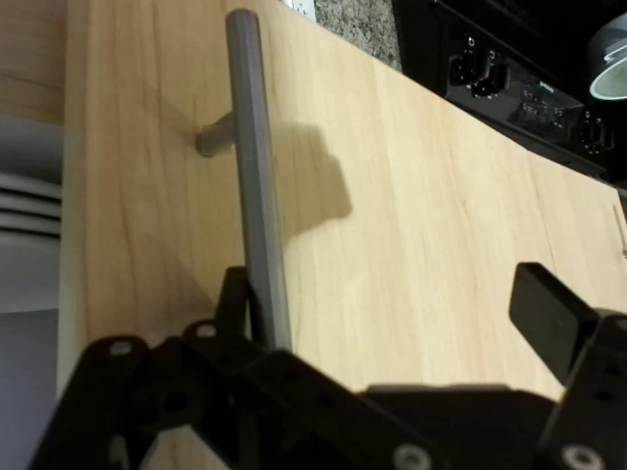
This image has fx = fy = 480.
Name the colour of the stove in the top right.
black
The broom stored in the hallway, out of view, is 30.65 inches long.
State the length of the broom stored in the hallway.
30.65 inches
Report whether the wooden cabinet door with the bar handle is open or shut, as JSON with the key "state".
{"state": "open"}
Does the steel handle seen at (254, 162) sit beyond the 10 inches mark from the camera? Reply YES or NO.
NO
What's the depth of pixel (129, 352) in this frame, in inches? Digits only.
4.0
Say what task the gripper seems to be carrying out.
opening or closing a cabinet door
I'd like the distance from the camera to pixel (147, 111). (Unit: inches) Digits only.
6.8
